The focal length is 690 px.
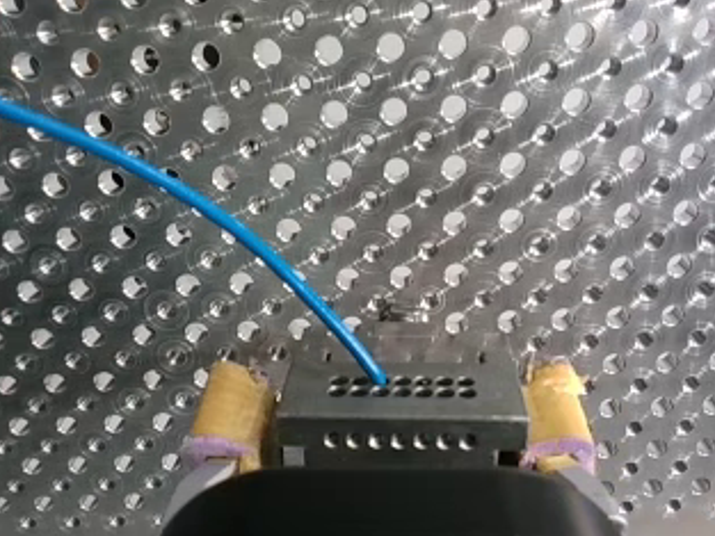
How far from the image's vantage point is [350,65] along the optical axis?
229 mm

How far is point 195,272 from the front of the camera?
0.260 m

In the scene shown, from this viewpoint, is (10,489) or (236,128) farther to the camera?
(10,489)

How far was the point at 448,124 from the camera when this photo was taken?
235mm

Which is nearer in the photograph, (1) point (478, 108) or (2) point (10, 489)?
(1) point (478, 108)

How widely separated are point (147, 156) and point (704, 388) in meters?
0.229

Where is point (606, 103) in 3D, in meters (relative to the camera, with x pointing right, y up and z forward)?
(0.083, 0.055, 0.230)

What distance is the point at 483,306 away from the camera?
260 millimetres

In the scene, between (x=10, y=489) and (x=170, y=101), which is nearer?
(x=170, y=101)

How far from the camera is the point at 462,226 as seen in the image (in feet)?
0.814

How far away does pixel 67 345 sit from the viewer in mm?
274

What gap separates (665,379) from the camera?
26.7cm

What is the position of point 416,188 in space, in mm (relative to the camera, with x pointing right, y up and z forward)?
(21, 28, 244)

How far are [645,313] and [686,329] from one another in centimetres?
1.8

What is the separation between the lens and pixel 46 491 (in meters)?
0.302

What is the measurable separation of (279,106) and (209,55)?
0.090ft

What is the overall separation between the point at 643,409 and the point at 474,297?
8.6 centimetres
